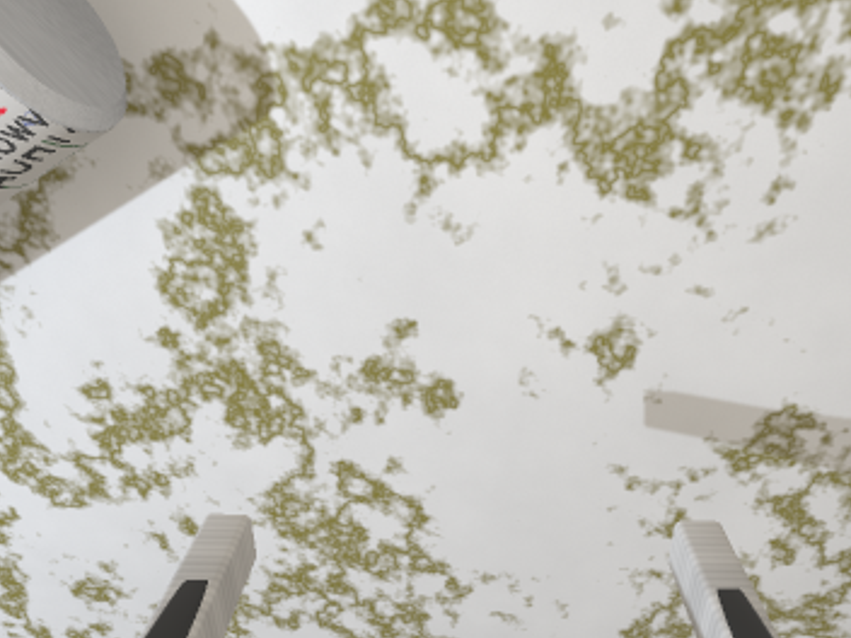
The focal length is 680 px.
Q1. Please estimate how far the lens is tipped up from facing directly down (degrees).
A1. about 28°

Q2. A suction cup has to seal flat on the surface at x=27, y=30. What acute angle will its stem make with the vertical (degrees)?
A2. about 90°

